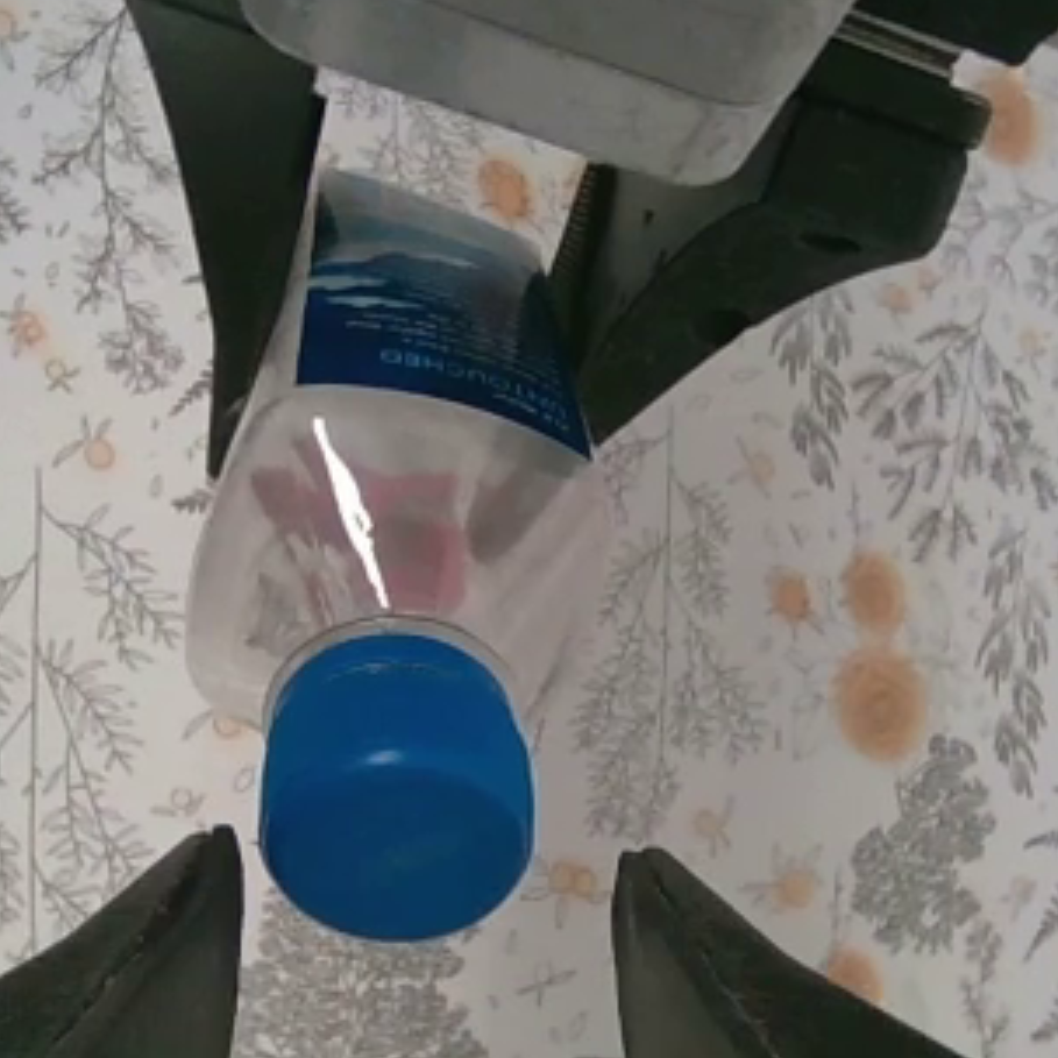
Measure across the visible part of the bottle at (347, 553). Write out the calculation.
Physical size ≈ 5.1 cm
Endpoints: (206, 517), (585, 614)
Size in the image = √((585 − 206)² + (614 − 517)²) = 391 px
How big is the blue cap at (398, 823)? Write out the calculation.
Physical size ≈ 3.5 cm
Endpoints: (398, 633), (398, 941)
Size in the image = 941 − 633 = 308 px
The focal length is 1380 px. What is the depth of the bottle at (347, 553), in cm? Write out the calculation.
Distance = focal length × physical size / size in the image = 1380 × 5.1 / 391 = 18.0 cm
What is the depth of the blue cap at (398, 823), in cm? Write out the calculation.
Distance = focal length × physical size / size in the image = 1380 × 3.5 / 308 = 15.7 cm
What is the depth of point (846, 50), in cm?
14.5
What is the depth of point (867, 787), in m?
0.50
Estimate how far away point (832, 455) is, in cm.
51.4
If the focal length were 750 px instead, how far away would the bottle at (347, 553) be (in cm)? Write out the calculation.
Distance = focal length × physical size / size in the image = 750 × 5.1 / 391 = 9.8 cm
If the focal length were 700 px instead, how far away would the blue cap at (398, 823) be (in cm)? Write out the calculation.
Distance = focal length × physical size / size in the image = 700 × 3.5 / 308 = 8.0 cm
